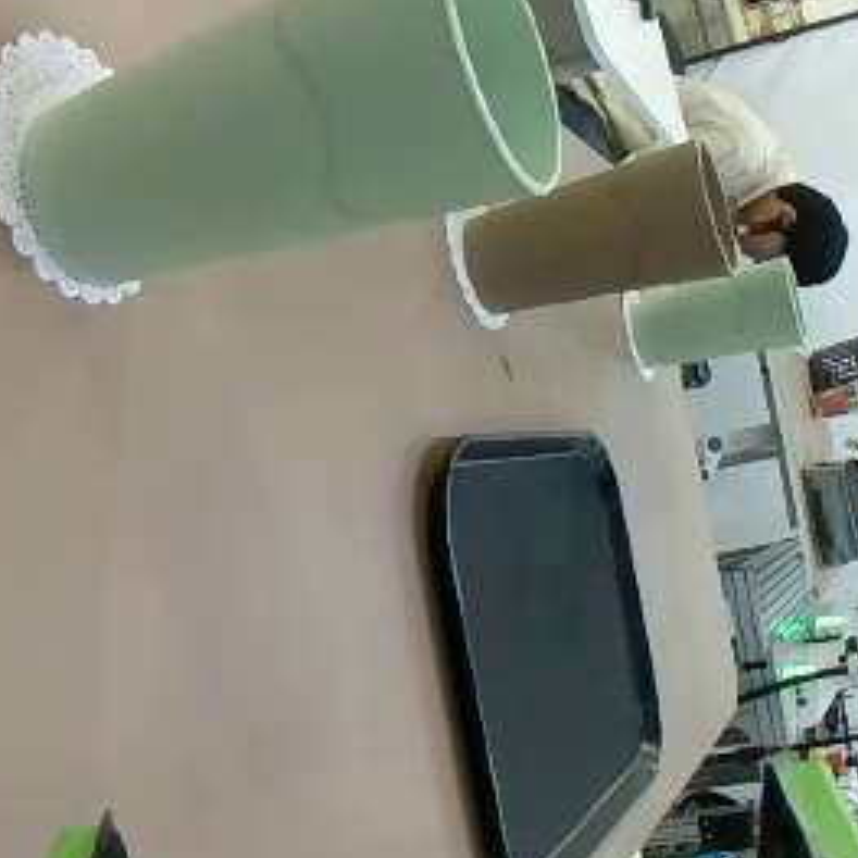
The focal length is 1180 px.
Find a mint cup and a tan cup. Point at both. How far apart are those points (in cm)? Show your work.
Mint cup: at (386, 96), depth ≈ 30.6 cm
Tan cup: at (647, 223), depth ≈ 68.2 cm
Difference across the image ≈ 12.9 cm
Depth difference = 68.2 − 30.6 = 37.6 cm
Total distance = √(difference across the image² + depth difference²) = √(12.9² + 37.6²) = 39.8 cm
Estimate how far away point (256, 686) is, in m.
0.428
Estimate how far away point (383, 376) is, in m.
0.587
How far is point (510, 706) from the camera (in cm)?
63.6
